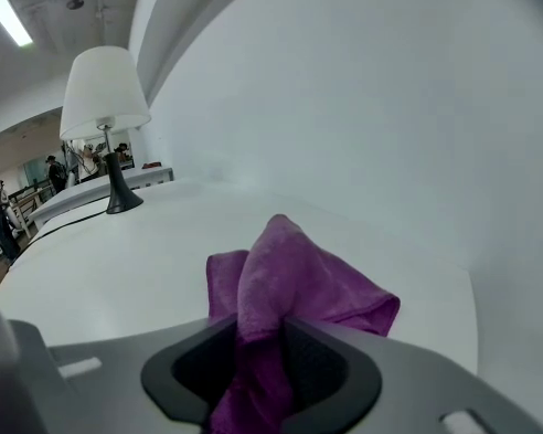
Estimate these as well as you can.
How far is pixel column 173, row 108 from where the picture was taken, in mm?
676

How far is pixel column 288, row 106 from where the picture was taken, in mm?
271

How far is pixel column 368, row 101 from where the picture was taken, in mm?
178

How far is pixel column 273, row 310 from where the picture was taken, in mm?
96

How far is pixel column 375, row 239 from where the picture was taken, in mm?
215

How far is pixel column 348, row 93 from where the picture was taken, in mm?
193

